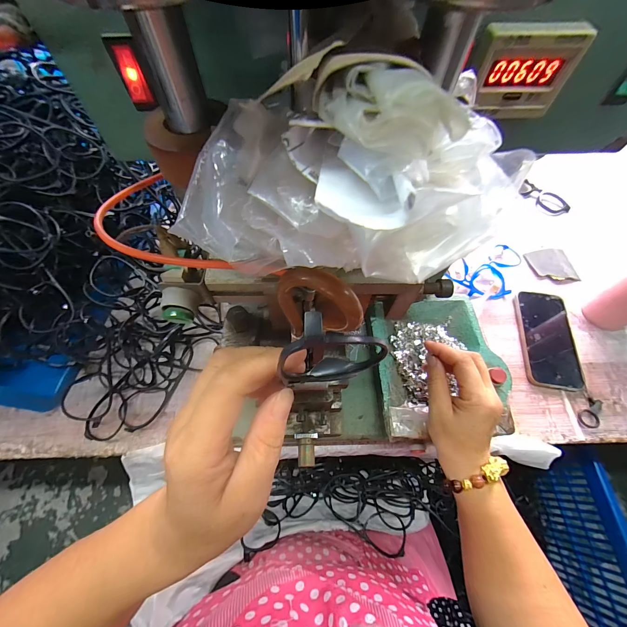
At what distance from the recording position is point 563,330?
1.520 feet

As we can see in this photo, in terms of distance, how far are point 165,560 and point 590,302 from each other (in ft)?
2.10

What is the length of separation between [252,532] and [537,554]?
1.167 feet

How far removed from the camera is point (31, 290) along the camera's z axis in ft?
1.11

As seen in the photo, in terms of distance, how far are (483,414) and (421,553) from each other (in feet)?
1.01

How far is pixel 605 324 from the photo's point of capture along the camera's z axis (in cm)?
46.4

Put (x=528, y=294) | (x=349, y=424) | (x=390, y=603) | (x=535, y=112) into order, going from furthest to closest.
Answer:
(x=528, y=294) → (x=349, y=424) → (x=390, y=603) → (x=535, y=112)

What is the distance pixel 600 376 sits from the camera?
17.18 inches

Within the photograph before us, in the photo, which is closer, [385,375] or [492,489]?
[492,489]

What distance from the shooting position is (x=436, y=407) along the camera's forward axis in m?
0.30

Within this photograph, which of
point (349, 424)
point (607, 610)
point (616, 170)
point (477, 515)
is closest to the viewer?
point (477, 515)

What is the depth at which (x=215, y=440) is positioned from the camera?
0.14 m

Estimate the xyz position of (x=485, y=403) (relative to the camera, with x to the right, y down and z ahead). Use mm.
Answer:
(164, 85, 275)

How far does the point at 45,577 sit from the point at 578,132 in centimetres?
44.5

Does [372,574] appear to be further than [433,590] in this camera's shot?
No

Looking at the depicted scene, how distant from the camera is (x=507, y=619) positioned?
0.828ft

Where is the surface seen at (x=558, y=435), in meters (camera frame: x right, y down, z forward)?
(0.337, 0.168, 0.397)

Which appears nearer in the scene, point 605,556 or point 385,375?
point 385,375

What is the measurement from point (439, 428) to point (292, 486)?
1.044 ft

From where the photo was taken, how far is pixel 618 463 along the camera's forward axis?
109.2 centimetres

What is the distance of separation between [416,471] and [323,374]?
0.43 m

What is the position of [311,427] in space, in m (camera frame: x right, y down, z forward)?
(-0.002, 0.131, 0.332)

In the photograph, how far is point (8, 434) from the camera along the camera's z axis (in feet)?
1.28
